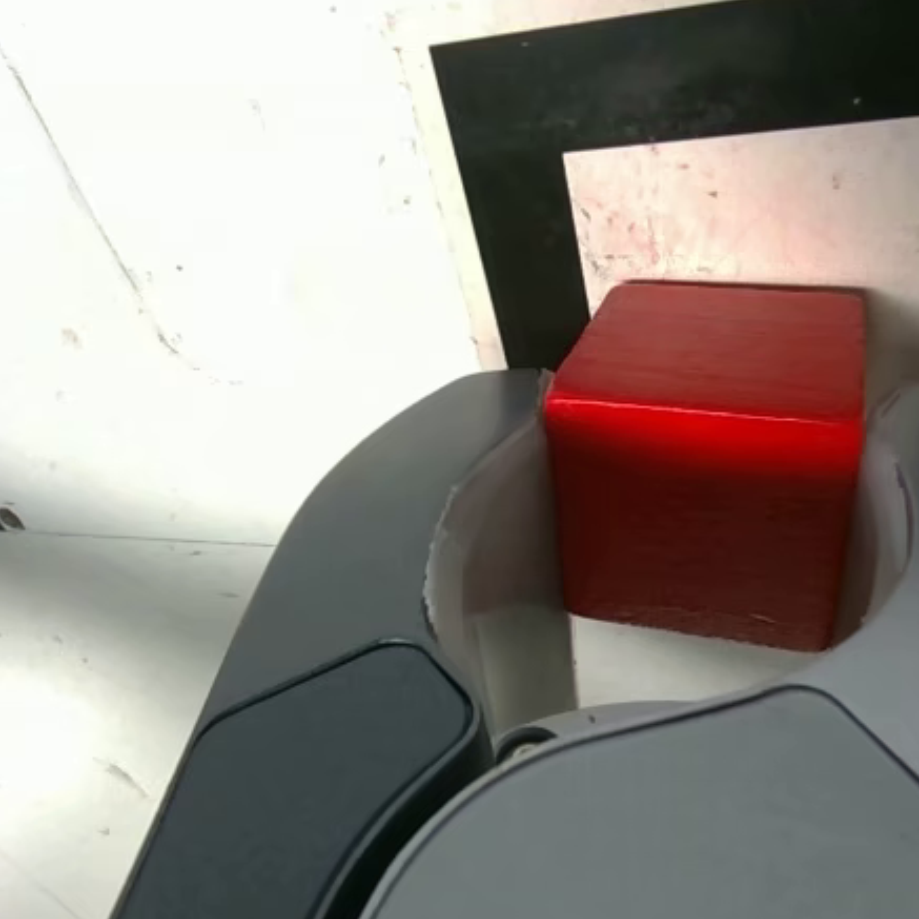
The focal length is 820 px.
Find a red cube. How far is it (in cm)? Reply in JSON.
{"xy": [705, 402], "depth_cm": 10.4}
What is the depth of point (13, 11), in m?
0.137
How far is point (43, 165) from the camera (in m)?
0.156
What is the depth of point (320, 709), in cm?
6.9
